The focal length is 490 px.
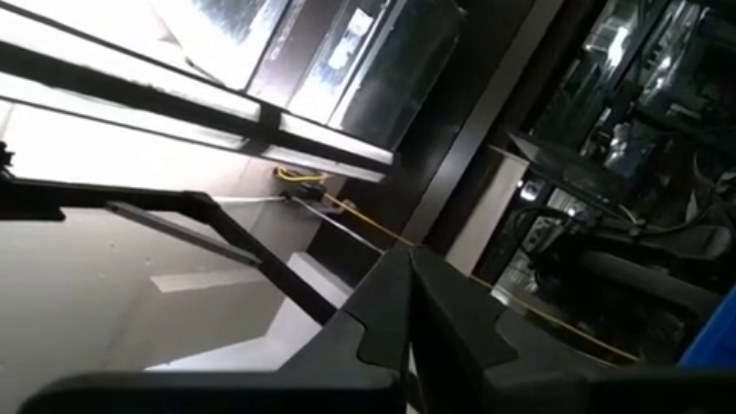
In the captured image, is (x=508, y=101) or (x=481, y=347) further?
(x=508, y=101)

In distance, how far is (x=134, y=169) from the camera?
2.57m

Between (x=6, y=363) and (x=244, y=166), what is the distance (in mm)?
1680

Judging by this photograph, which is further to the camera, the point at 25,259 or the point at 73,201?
the point at 25,259

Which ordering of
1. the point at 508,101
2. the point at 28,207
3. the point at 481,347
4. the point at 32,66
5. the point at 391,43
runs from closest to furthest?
the point at 481,347 → the point at 28,207 → the point at 32,66 → the point at 391,43 → the point at 508,101

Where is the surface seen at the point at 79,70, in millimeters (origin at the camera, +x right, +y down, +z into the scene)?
(-735, -347, 1240)

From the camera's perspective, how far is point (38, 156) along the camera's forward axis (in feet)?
7.04

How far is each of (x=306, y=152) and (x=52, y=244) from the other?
1467 mm

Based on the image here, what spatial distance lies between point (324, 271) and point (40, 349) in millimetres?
2024

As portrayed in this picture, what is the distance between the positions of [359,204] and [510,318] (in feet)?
12.84

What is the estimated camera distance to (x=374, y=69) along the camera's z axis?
304.1 cm

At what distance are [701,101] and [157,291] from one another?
388.8 centimetres

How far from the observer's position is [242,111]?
70.28 inches

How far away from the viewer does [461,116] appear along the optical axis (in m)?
3.70

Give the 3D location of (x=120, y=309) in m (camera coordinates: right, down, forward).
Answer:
(-1.549, 0.641, 3.134)

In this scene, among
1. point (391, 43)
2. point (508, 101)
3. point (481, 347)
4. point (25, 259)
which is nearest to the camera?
point (481, 347)

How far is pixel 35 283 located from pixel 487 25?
10.906ft

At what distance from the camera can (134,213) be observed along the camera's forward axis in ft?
3.04

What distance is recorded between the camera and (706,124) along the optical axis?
3384 millimetres

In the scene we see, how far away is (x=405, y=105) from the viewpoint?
3.60 metres

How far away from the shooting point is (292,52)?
2343mm

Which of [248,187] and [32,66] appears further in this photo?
[248,187]

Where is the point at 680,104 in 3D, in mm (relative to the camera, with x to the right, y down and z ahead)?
(2188, -719, 3432)
